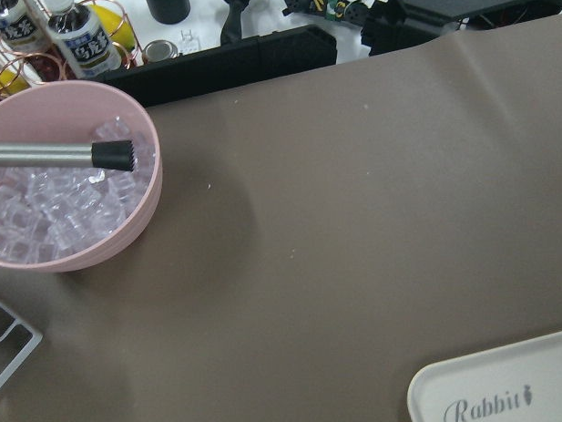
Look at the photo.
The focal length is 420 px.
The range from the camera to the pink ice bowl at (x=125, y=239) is 38.5 cm.
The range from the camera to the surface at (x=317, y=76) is 54.5 cm.
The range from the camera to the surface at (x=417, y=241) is 44.7 cm.
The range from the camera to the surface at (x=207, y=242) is 45.2 cm.
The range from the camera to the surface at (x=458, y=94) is 52.8 cm.
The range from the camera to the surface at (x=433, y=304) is 41.9 cm.
